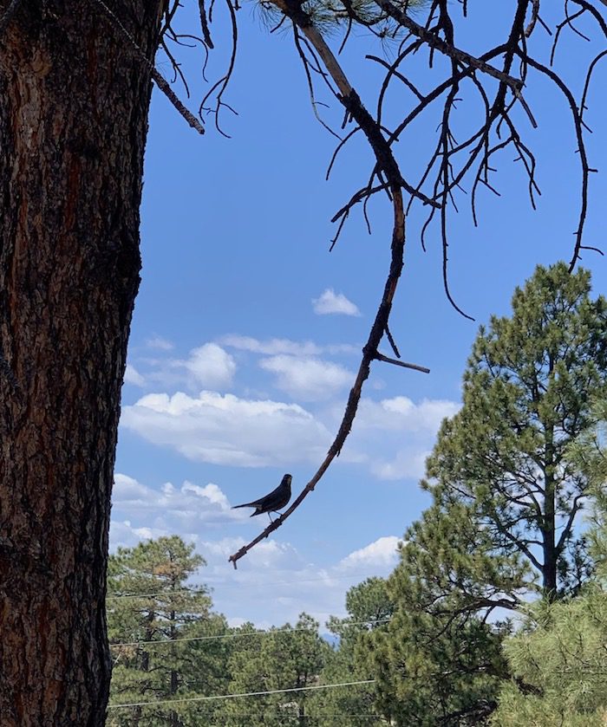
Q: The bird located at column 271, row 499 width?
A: 0.07 meters
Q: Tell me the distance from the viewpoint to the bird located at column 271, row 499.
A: 4.01 meters
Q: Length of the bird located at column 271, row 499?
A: 0.23 meters
